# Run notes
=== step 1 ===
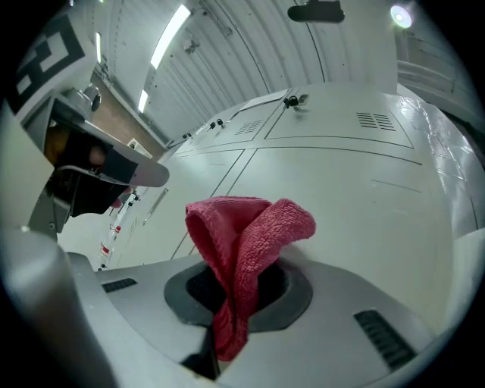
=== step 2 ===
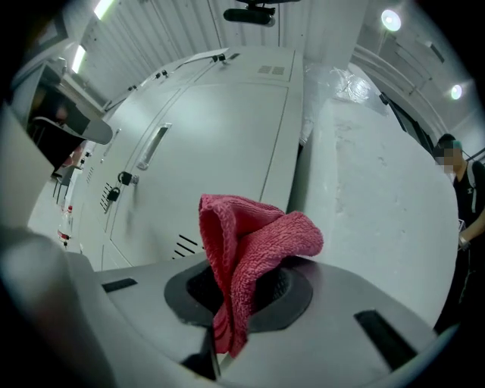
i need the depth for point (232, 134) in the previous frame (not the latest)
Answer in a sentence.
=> From where the picture was taken, point (232, 134) in the previous frame (not the latest) is about 31.5 cm away.
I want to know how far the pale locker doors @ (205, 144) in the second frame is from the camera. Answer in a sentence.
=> The camera sees the pale locker doors @ (205, 144) in the second frame at a depth of 15.8 cm.
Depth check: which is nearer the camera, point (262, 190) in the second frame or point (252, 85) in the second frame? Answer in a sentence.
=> Of point (262, 190) in the second frame and point (252, 85) in the second frame, nearest the camera position is point (262, 190) in the second frame.
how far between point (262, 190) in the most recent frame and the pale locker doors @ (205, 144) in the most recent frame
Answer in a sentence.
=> In the real scene, point (262, 190) in the most recent frame and the pale locker doors @ (205, 144) in the most recent frame are separated by 10.7 cm, point to point.
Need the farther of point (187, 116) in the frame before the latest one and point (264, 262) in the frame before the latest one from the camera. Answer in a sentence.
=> Of point (187, 116) in the frame before the latest one and point (264, 262) in the frame before the latest one, the camera is farther from point (187, 116) in the frame before the latest one.
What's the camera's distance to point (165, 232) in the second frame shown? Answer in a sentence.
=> Seen from the camera, point (165, 232) in the second frame shown lies at a depth of 13.0 cm.
